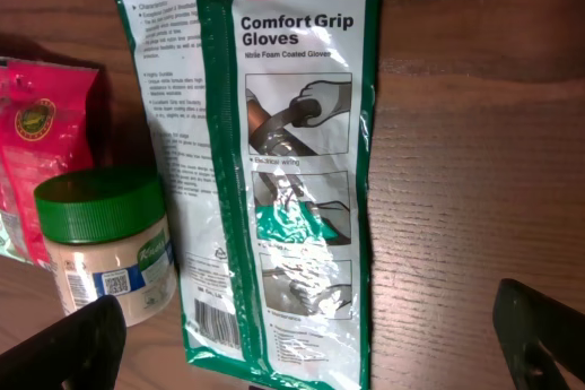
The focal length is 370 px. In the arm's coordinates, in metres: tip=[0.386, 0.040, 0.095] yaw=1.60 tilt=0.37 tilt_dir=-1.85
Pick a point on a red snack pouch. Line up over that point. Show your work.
Red snack pouch: pixel (25, 119)
Spot straight below the gripper: (370, 192)
Error right in the picture ≈ -0.209 m
Error up in the picture ≈ 0.030 m
Picture right, in the arm's axes = (cos(yaw), sin(yaw)) = (cos(1.60), sin(1.60)) = (-0.029, 1.000)
Picture up, in the arm's axes = (-sin(yaw), cos(yaw)) = (-1.000, -0.029)
Move = error right × picture right + error up × picture up = -0.209 × (-0.029, 1.000) + 0.030 × (-1.000, -0.029) = (-0.024, -0.210) m
New position = tip + move = (0.386, 0.040) + (-0.024, -0.210) = (0.362, -0.170) m
Distance to move = √((-0.024)² + (-0.210)²) = 0.211 m
Lined up to begin with (within 0.02 m)? 0.211 ≥ 0.02, so no
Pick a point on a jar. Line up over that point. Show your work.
Jar: pixel (101, 205)
Spot straight below the gripper: (370, 192)
Error right in the picture ≈ -0.127 m
Error up in the picture ≈ -0.005 m
Picture right, in the arm's axes = (cos(yaw), sin(yaw)) = (cos(1.60), sin(1.60)) = (-0.029, 1.000)
Picture up, in the arm's axes = (-sin(yaw), cos(yaw)) = (-1.000, -0.029)
Move = error right × picture right + error up × picture up = -0.127 × (-0.029, 1.000) + (-0.005) × (-1.000, -0.029) = (0.009, -0.127) m
New position = tip + move = (0.386, 0.040) + (0.009, -0.127) = (0.395, -0.087) m
Distance to move = √(0.009² + (-0.127)²) = 0.127 m
Lined up to begin with (within 0.02 m)? 0.127 ≥ 0.02, so no
